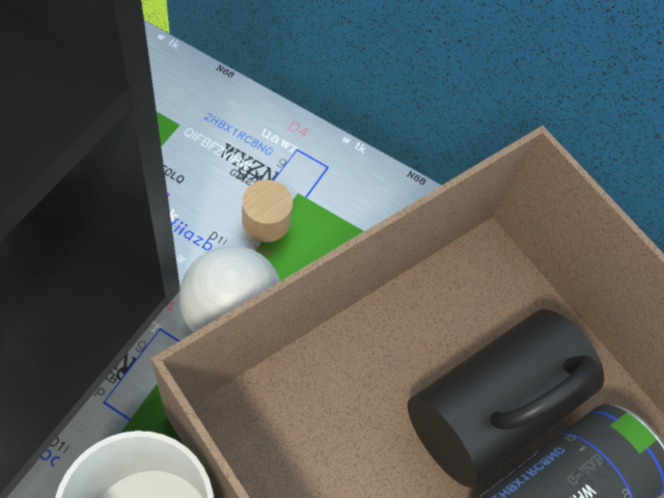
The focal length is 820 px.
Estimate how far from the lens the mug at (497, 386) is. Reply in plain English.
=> I'd say 0.519 metres.
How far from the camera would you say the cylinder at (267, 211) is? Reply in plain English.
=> 0.604 metres, roughly.
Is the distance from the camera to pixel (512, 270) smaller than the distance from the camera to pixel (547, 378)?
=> nope
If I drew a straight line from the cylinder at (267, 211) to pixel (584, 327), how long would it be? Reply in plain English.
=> Approximately 0.254 metres.
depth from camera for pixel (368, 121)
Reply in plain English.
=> That's 1.184 metres.
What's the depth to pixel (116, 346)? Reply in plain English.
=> Around 0.559 metres.
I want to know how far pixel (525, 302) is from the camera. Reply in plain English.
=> Around 0.624 metres.
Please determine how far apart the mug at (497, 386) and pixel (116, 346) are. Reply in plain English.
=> That's roughly 0.257 metres.
